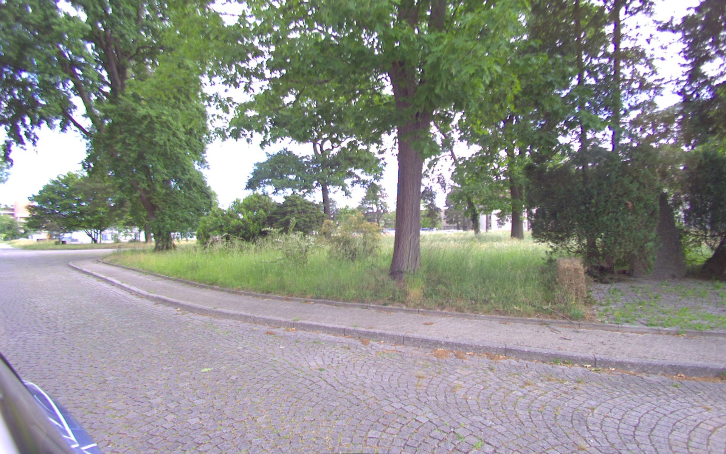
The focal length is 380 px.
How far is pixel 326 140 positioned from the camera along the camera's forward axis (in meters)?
7.10

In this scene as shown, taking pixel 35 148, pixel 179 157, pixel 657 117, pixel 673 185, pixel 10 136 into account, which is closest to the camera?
pixel 657 117

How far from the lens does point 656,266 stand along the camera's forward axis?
8969 mm

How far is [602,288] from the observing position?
8.83m

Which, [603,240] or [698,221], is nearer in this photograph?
[603,240]

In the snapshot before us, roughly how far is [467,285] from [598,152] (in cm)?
458

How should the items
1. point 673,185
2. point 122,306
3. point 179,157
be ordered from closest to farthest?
point 122,306, point 673,185, point 179,157

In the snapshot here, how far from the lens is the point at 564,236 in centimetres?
993

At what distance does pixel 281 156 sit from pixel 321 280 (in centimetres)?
1859

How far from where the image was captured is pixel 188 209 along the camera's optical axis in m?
26.2

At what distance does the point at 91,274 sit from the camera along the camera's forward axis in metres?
15.1

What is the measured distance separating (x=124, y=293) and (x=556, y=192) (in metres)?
12.4

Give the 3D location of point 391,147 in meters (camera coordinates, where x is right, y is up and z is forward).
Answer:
(0.92, 2.05, 10.19)

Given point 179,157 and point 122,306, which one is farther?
point 179,157

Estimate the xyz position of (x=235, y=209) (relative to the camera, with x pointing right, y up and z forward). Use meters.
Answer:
(-6.80, 0.88, 21.11)

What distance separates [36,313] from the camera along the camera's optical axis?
24.3ft

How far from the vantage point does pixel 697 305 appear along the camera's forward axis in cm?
654

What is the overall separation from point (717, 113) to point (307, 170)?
2373 cm

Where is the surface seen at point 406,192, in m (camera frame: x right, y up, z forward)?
(1.09, 0.72, 8.35)

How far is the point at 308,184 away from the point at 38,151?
22.5 metres

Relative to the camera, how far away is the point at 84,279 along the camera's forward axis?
1400 cm

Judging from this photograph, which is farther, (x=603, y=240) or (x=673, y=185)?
(x=673, y=185)

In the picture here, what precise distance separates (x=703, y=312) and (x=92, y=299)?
42.3ft
